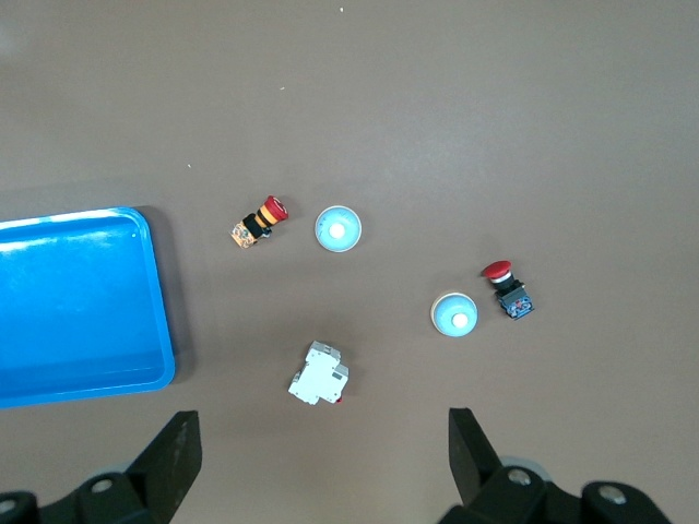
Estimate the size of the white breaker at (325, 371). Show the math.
Actual span ≈ 8.2 cm
Edge pixels: (310, 403), (336, 351)
Span in pixels = √((336 − 310)² + (403 − 351)²) = 58 px
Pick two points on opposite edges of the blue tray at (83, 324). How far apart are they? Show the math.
Actual span ≈ 26.2 cm
Edge pixels: (67, 214), (88, 398)
Span in pixels = √((88 − 67)² + (398 − 214)²) = 185 px
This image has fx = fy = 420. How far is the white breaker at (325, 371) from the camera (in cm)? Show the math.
Distance = focal length × actual span / span in pixels = 420 × 8.2 / 58 = 59.4 cm
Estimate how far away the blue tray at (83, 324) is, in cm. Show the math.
Distance = focal length × actual span / span in pixels = 420 × 26.2 / 185 = 59.5 cm
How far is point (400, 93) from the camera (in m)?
0.568
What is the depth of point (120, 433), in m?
0.645
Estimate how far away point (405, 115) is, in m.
0.572
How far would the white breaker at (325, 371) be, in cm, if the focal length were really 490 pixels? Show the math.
Distance = focal length × actual span / span in pixels = 490 × 8.2 / 58 = 69.3 cm
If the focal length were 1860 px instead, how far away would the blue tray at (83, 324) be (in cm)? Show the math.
Distance = focal length × actual span / span in pixels = 1860 × 26.2 / 185 = 263.4 cm
